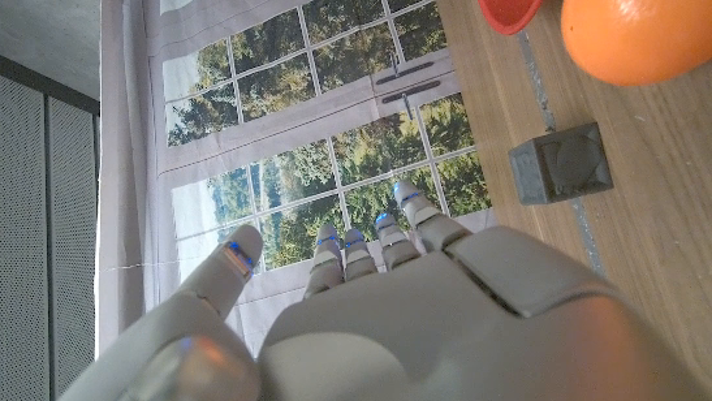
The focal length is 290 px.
Q: Give the depth of the point at (430, 76) relative to the camera. Answer in centimeters. Round it. Answer in JSON.
A: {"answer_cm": 64}
Q: Give the depth of the block near (565, 165) relative to the camera. Answer in centimeters. Round it. Answer in JSON.
A: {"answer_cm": 26}
Q: Give the depth of the point at (129, 121) relative to the camera. Answer in centimeters. Round it. Answer in JSON.
A: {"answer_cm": 75}
Q: Give the depth of the point at (143, 179) relative to the camera. Answer in centimeters. Round it. Answer in JSON.
A: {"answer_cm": 72}
Q: Give the depth of the point at (483, 63) relative to the camera. Answer in centimeters. Round it. Answer in JSON.
A: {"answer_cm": 47}
